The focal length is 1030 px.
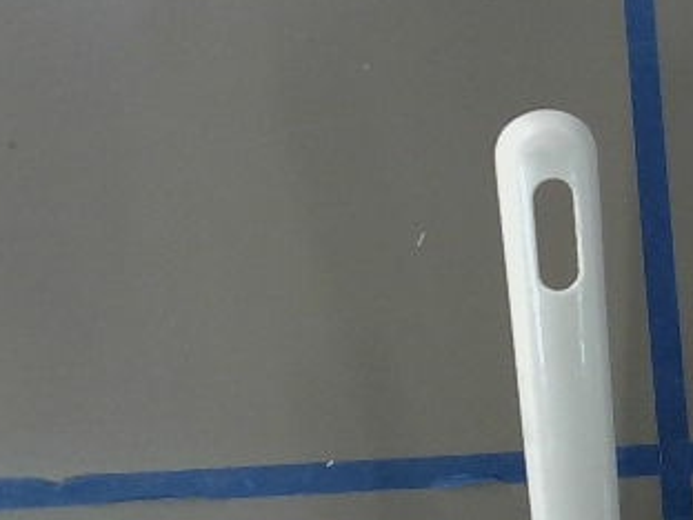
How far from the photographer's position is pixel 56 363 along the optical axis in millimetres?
352

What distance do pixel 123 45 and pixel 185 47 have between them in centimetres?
2.1

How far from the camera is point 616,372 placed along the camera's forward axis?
1.073 ft

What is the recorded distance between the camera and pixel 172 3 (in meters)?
0.35

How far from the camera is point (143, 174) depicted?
350 mm

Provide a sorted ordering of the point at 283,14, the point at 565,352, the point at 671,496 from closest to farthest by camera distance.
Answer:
the point at 565,352
the point at 671,496
the point at 283,14

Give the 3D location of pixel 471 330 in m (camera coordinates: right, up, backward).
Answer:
(0.041, -0.023, -0.334)

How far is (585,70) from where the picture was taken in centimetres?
33.1

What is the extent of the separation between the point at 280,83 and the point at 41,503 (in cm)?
15.6

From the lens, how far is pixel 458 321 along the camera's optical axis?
33.5 cm

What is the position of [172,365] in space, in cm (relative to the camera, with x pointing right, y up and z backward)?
(-5.6, -3.4, -34.7)

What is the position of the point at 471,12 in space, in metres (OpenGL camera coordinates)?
(0.041, 0.082, -0.337)

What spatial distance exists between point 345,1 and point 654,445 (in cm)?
17.7

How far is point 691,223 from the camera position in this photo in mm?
326

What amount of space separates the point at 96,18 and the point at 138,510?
162mm

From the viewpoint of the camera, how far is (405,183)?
13.32 inches

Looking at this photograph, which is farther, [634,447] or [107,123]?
[107,123]

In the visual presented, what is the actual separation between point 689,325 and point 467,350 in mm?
72

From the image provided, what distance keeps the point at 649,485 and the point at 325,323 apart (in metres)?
0.12

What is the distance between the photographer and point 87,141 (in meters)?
0.35

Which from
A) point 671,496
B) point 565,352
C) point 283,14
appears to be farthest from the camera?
point 283,14

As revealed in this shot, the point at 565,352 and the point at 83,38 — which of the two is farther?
the point at 83,38
